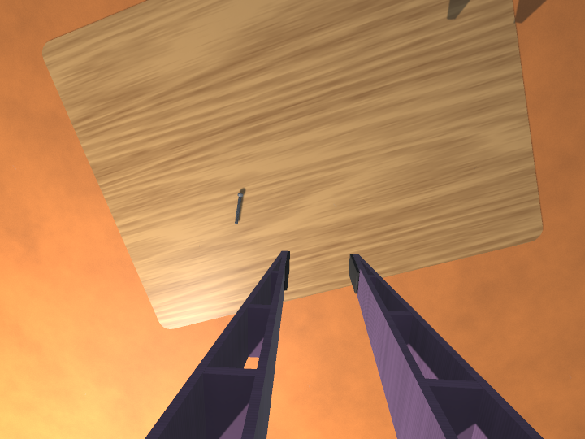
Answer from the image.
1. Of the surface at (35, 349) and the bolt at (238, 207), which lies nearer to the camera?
The bolt at (238, 207).
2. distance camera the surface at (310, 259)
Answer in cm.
About 27.5 cm.
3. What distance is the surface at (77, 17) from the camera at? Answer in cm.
About 24.2 cm.
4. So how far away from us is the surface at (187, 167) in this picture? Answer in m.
About 0.264 m.
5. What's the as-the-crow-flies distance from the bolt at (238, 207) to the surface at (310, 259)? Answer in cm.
About 7.9 cm.
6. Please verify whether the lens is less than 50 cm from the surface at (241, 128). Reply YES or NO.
YES.
